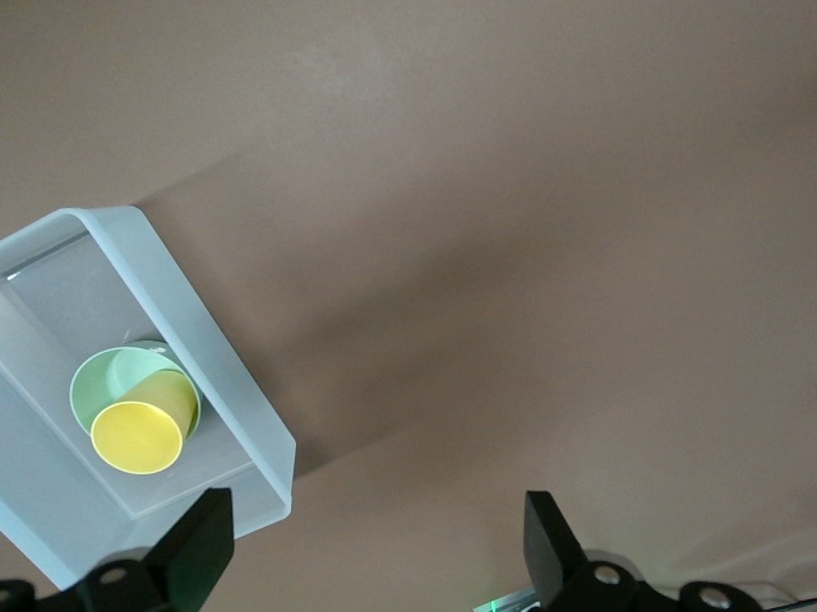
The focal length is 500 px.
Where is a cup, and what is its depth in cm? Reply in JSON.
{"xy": [141, 434], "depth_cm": 44.0}
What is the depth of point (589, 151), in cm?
46.9
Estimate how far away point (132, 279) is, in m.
0.383
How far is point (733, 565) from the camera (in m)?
0.663
